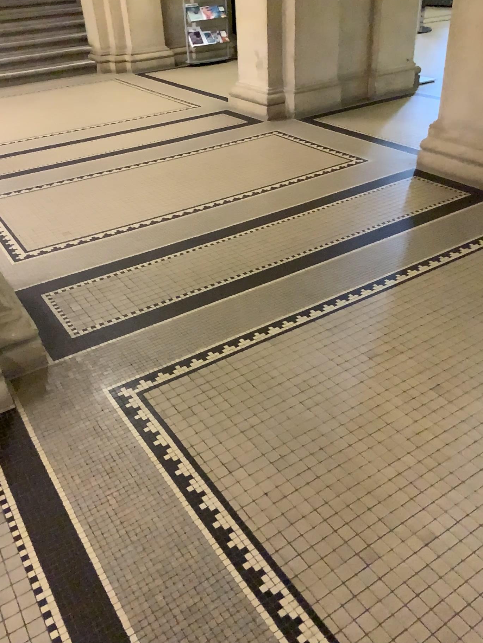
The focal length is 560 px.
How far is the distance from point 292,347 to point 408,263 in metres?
0.98

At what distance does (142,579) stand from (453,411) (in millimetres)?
1193

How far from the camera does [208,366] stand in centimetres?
230

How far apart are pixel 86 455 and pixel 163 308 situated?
96cm

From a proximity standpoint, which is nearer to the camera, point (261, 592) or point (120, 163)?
point (261, 592)

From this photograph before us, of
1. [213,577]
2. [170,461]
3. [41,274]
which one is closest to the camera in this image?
[213,577]

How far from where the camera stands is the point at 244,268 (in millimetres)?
3013

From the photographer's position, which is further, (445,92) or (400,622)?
(445,92)

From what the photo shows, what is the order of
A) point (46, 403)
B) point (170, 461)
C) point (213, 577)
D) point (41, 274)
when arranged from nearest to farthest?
point (213, 577) → point (170, 461) → point (46, 403) → point (41, 274)

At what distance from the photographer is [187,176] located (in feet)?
14.2

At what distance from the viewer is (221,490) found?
1767 millimetres

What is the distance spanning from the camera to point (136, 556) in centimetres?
158

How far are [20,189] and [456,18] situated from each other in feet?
10.7

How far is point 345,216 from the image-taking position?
3.55m

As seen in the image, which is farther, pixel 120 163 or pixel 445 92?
pixel 120 163

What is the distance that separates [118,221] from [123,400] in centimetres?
181

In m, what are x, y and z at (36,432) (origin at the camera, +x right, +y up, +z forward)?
(-0.74, -0.40, 2.01)

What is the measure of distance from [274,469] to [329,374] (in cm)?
54

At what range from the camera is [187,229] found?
3493 millimetres

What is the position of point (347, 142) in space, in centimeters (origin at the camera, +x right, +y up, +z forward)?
(94, 158, 493)

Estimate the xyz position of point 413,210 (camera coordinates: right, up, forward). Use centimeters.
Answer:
(109, 70, 356)

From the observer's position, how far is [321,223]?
347 cm

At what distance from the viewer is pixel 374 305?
2.64 metres
